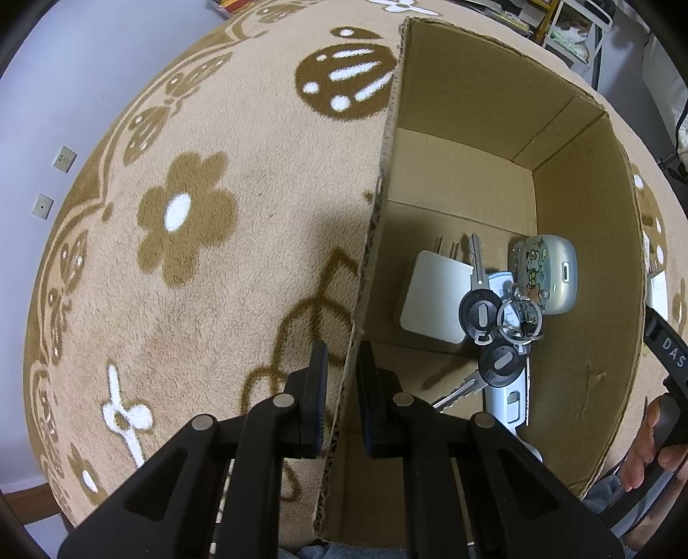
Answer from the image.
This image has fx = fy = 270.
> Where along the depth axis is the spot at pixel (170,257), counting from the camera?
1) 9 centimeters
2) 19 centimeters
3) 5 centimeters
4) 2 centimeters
2
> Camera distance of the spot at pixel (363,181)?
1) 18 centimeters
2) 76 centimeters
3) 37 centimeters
1
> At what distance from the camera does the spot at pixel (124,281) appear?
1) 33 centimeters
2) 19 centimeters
2
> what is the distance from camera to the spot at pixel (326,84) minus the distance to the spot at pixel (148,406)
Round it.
3 centimeters
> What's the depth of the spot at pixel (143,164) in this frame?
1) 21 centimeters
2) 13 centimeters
1
